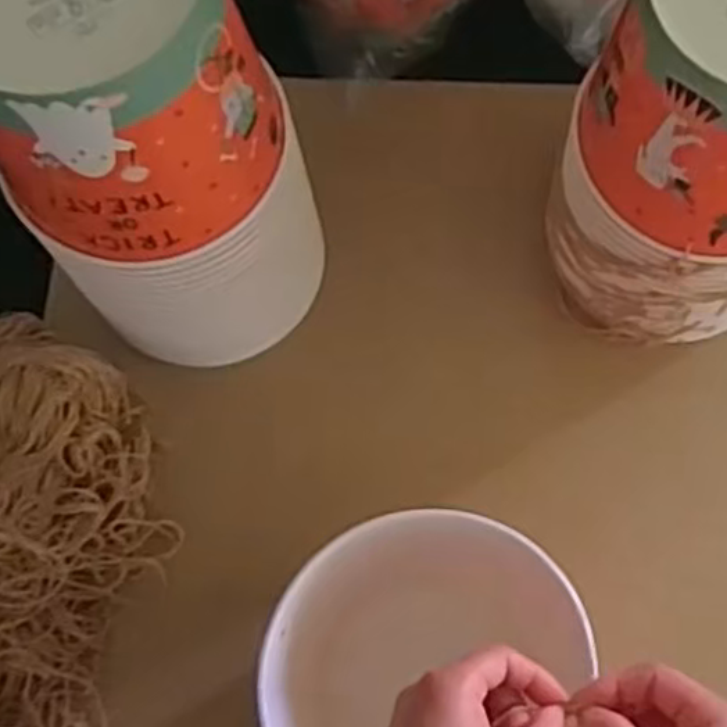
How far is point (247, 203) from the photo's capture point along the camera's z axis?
53.6cm

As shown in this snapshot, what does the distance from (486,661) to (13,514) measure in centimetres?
31.6

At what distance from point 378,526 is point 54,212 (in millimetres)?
225

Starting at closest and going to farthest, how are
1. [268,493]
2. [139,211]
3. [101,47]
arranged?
[101,47], [139,211], [268,493]

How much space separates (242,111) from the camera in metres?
0.494

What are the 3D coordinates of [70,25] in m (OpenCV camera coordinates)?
(-0.126, -0.147, 0.439)

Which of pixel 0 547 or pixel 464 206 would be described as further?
pixel 464 206

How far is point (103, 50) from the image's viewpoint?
42.7 centimetres

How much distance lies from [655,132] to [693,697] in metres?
0.277

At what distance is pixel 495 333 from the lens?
82.3cm

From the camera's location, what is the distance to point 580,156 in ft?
1.873

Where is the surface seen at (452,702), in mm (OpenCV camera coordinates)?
(40, 150, 427)

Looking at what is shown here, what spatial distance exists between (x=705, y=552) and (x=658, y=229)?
0.225m

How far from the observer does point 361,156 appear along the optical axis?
0.749 meters

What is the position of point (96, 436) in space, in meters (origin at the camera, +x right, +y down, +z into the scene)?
(-0.163, 0.045, 0.622)

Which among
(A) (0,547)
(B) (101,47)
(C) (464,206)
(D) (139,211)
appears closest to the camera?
(B) (101,47)

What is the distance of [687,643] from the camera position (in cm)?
60.5

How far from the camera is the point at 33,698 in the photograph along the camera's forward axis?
60.7 centimetres

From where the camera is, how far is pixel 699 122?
460 millimetres

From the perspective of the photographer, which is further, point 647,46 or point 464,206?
point 464,206

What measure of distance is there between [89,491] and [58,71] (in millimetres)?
296

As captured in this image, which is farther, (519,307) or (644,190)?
(519,307)

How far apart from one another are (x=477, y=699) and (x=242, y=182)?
0.286 meters
